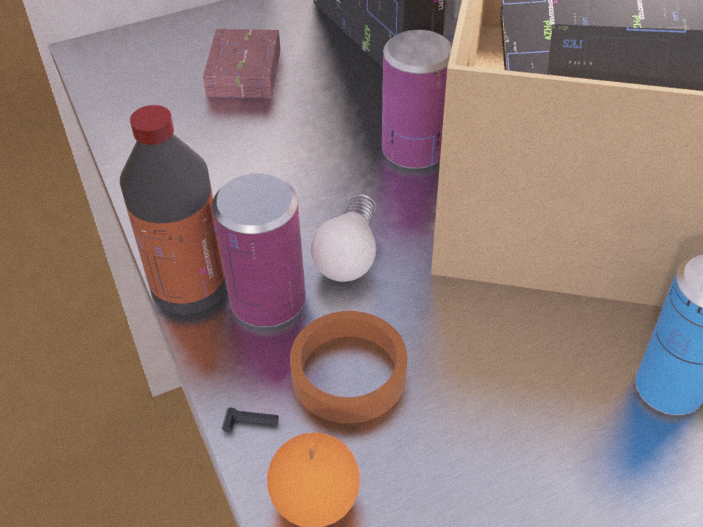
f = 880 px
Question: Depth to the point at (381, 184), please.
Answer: 86.5 cm

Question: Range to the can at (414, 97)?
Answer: 81.0 cm

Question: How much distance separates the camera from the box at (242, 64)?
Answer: 95.4 cm

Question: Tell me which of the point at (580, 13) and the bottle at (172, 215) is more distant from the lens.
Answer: the point at (580, 13)

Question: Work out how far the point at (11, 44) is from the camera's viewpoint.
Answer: 232.0 cm

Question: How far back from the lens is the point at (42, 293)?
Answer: 174.3 cm

